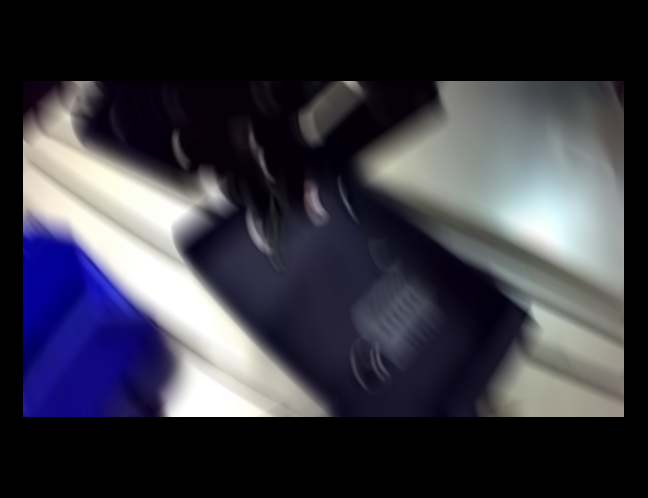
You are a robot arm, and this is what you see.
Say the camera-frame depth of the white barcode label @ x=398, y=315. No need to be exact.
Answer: Roughly 0.22 m.
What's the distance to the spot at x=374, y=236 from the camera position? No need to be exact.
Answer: Roughly 0.25 m.
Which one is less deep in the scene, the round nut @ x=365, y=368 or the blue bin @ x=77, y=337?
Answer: The blue bin.
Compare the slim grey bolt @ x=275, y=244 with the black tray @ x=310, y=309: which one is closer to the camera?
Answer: The slim grey bolt.
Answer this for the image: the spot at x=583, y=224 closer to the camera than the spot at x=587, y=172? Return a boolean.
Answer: True
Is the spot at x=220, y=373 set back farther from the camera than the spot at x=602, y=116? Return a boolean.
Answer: False
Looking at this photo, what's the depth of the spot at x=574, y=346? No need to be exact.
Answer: Roughly 0.21 m.
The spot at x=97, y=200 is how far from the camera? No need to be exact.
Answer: Roughly 0.26 m.
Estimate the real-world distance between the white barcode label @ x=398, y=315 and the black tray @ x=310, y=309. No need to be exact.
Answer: Roughly 0.06 m.
